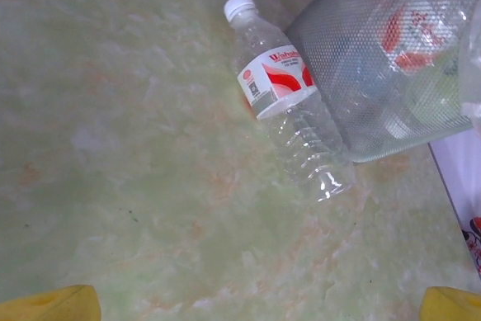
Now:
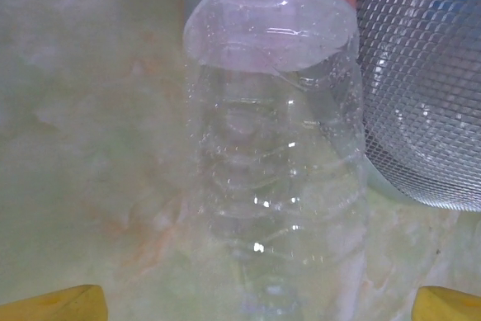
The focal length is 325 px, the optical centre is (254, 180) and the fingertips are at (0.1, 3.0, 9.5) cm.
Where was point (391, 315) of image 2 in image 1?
[333, 250]
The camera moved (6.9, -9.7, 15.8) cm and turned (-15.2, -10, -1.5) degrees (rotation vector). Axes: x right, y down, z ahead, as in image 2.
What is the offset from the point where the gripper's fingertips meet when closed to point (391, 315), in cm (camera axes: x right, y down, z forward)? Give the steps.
Same point in image 1: (333, 250)
Lens distortion: small
With the camera's turn undone = (333, 250) rotated by (15.2, 10, 1.5) degrees = (393, 167)
Shift in y = 167 − 315 = -148 px
Pixels from centre = 167 − 180 = -13 px
Depth = (focal length × move down − pixels from centre × move ahead) ÷ shift = (325 × (-9.7) − (-13) × 15.8) ÷ (-148) = (-3152.5 − (-205.4)) ÷ (-148) = -2947.1 ÷ (-148) = 19.9 cm
Right of the camera = (x − centre x) × depth ÷ focal length = (391 − 254) × 19.9 ÷ 325 = 8.4 cm
Down from the camera = (y − centre y) × depth ÷ focal length = (315 − 180) × 19.9 ÷ 325 = 8.3 cm
From the fingertips = (right, down, depth) − fingertips = (8.4, 8.3, 19.9) − (0.1, 3.0, 9.5) = (8.3, 5.3, 10.4) cm
Would closing now pinch that exact spot? no
